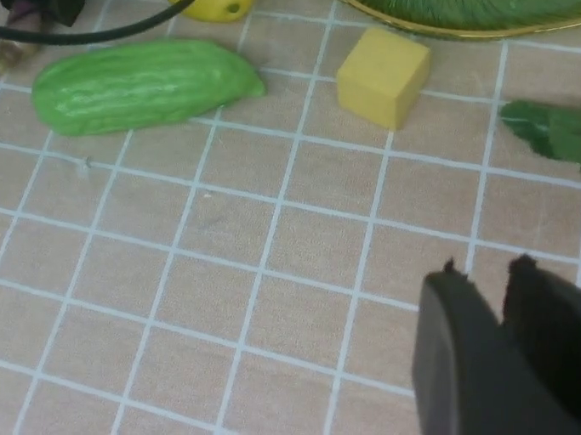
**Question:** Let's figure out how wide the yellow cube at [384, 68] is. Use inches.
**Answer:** 1.7 in.

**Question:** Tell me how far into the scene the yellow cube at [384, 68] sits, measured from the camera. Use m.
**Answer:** 0.393 m.

